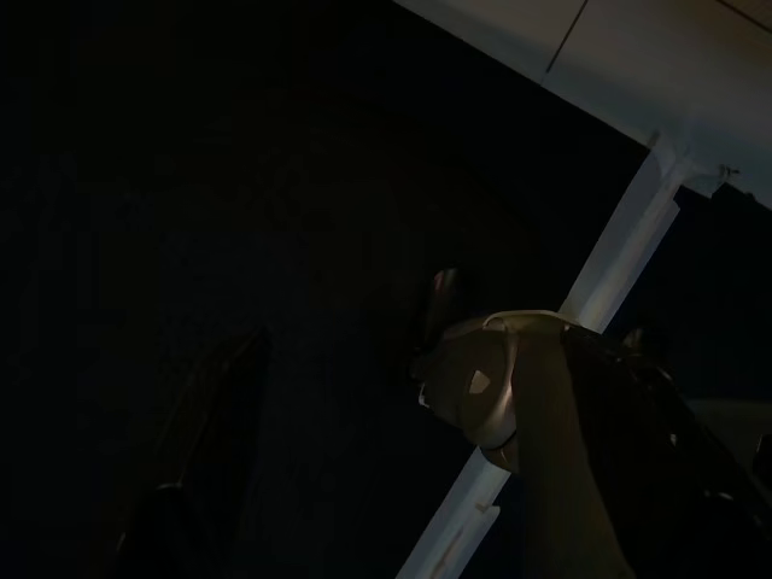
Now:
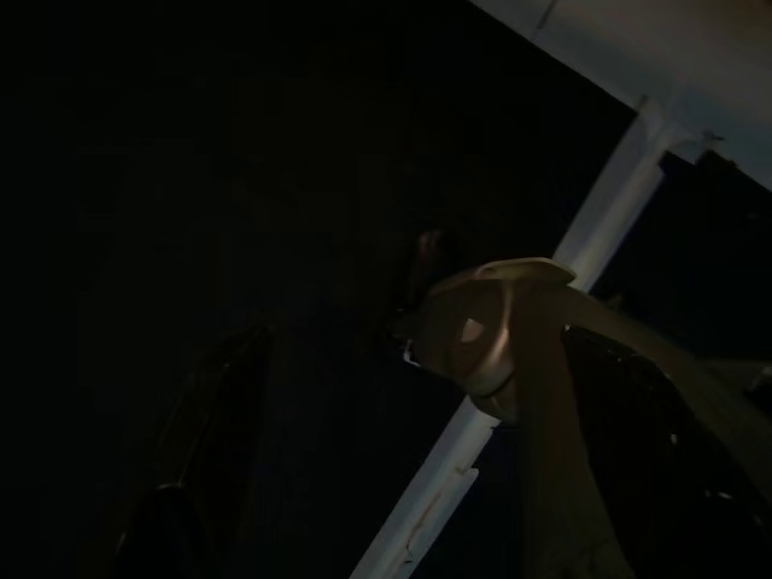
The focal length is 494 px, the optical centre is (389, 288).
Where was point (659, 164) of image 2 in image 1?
[674, 199]
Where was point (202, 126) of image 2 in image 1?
[224, 175]
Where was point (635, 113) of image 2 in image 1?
[647, 151]
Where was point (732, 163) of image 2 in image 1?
[750, 196]
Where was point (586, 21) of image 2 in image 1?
[594, 63]
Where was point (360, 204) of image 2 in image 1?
[376, 245]
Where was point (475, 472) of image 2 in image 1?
[497, 510]
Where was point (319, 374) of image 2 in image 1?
[338, 412]
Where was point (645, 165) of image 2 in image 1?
[660, 201]
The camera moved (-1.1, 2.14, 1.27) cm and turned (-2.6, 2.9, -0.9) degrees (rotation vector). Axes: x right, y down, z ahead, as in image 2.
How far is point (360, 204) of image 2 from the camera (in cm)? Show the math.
Match in image 1: (376, 245)
Lens distortion: small
Corrected for the turn = (376, 245) rotated by (2.6, -2.9, 0.9) degrees = (352, 222)
Parallax in y = 222 - 204 = 18 px
Pixels from centre = 222 - 288 = -66 px
Depth = (focal length · move down - pixels from centre · move ahead) / parallax = (494 · 2.14 - (-66) · 1.27) / 18 = (1057.16 - (-83.82)) / 18 = 1140.98 / 18 = 63.4 cm
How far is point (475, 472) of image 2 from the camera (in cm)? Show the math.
Match in image 1: (497, 510)
Lens distortion: small
Corrected for the turn = (497, 510) rotated by (2.6, -2.9, 0.9) degrees = (466, 483)
Parallax in y = 483 - 472 = 11 px
Pixels from centre = 483 - 288 = 195 px
Depth = (focal length · move down - pixels from centre · move ahead) / parallax = (494 · 2.14 - 195 · 1.27) / 11 = (1057.16 - 247.65) / 11 = 809.51 / 11 = 73.6 cm
